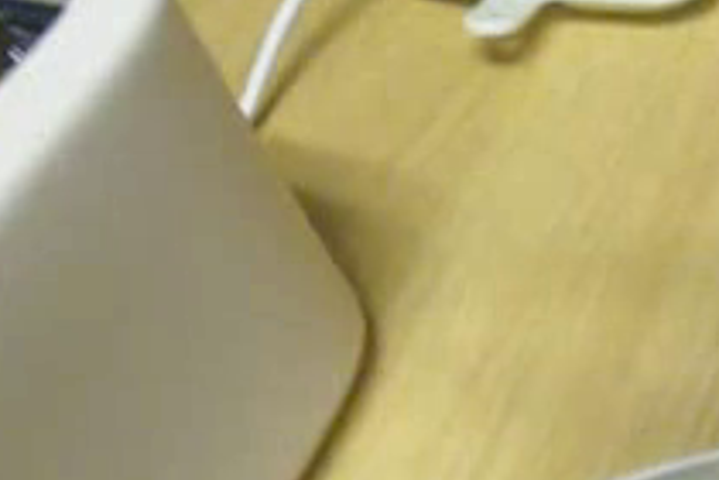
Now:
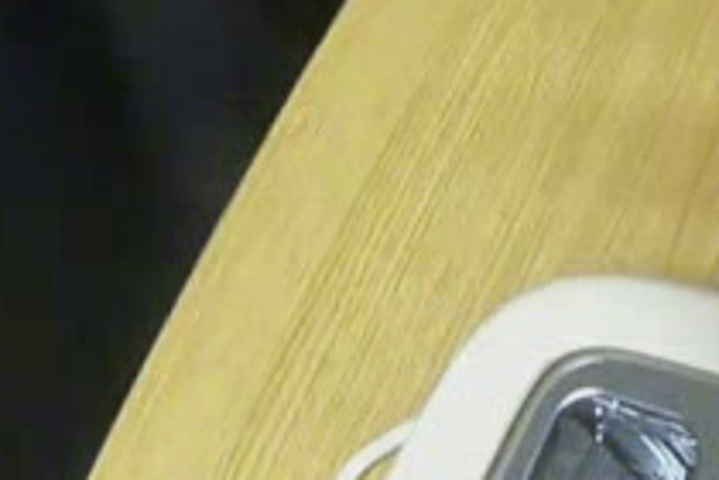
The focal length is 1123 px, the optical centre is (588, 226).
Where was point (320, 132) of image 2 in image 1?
out of view
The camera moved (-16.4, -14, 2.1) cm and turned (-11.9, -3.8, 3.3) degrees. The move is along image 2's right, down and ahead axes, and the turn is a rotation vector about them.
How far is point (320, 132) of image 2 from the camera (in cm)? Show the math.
In image 1: out of view, so can't triangulate
Depth by eye ≈ 47.2 cm
